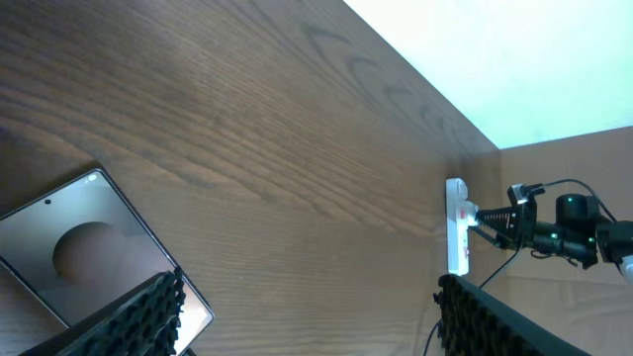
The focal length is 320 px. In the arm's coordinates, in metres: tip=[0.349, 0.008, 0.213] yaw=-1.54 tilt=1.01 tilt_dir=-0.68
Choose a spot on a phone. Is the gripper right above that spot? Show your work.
Phone: at (82, 250)
Going straight down, the gripper lands at: (111, 267)
Offset right in the picture ≈ -0.020 m
Offset up in the picture ≈ 0.012 m
Picture right, in the arm's axes = (cos(yaw), sin(yaw)) = (cos(-1.54), sin(-1.54)) = (0.031, -1.000)
Picture up, in the arm's axes = (-sin(yaw), cos(yaw)) = (1.000, 0.031)
Move = offset right * picture right + offset up * picture up = -0.020 * (0.031, -1.000) + 0.012 * (1.000, 0.031) = (0.011, 0.020) m
Target = tip + move = (0.349, 0.008) + (0.011, 0.020) = (0.360, 0.028) m
Length of the move = sqrt(0.011^2 + 0.020^2) = 0.023 m
Lined up (within 0.02 m)? 0.023 >= 0.02, so no
